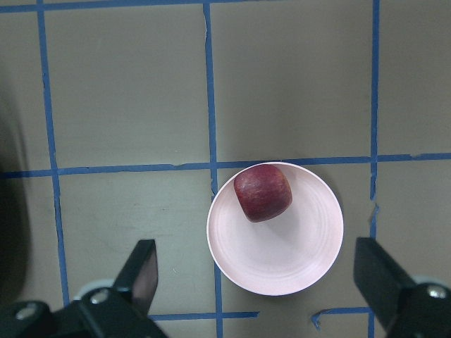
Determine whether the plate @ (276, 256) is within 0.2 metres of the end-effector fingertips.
nope
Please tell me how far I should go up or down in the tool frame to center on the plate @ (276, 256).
0.166 metres down
